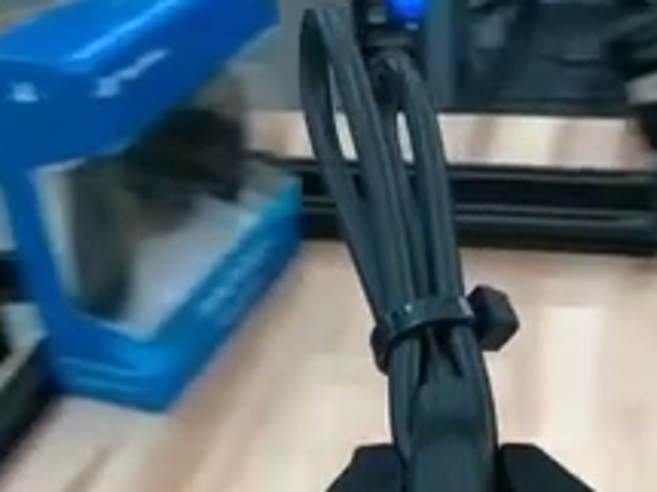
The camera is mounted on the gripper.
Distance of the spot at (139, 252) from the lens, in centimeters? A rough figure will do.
49cm.
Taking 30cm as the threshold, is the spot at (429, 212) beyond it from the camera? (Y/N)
N.
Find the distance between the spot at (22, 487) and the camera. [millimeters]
460mm.
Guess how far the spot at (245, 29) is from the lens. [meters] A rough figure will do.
0.51m.
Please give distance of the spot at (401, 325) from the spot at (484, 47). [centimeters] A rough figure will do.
268cm.
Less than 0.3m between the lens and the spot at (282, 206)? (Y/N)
N.
